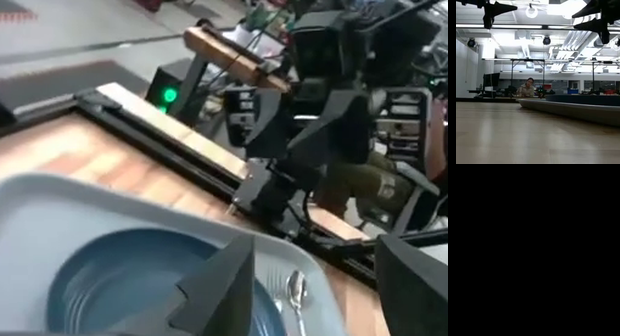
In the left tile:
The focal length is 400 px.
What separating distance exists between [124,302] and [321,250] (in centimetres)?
36.3

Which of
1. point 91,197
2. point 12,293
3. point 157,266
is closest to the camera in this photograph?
point 12,293

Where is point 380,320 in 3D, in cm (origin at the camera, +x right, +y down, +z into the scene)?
(25.1, 24.7, 59.5)

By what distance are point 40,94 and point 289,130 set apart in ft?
8.048

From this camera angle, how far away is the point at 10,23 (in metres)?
3.072

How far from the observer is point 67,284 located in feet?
1.276

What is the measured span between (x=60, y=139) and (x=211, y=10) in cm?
546.9

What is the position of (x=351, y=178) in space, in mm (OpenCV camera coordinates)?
(649, 52, 1940)

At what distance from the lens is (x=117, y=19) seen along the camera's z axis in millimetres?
4302

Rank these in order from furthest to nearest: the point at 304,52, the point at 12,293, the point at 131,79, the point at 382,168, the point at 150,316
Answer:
the point at 131,79 → the point at 382,168 → the point at 12,293 → the point at 304,52 → the point at 150,316

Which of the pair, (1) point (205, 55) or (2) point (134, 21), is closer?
(1) point (205, 55)

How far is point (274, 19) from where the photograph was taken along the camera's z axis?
1.898m

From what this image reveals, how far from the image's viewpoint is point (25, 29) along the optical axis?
3113mm

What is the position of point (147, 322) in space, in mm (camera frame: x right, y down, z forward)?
(-11, 24, 62)

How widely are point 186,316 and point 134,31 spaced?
4487 mm

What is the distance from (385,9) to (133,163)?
454 millimetres

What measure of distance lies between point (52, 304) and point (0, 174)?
0.736 ft

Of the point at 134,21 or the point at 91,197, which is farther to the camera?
the point at 134,21

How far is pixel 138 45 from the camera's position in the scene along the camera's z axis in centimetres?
396.6

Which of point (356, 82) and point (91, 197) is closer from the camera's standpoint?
point (356, 82)

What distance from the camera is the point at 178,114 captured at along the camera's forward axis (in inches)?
73.33

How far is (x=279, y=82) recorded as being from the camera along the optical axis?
1695 mm

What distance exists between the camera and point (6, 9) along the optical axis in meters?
3.247
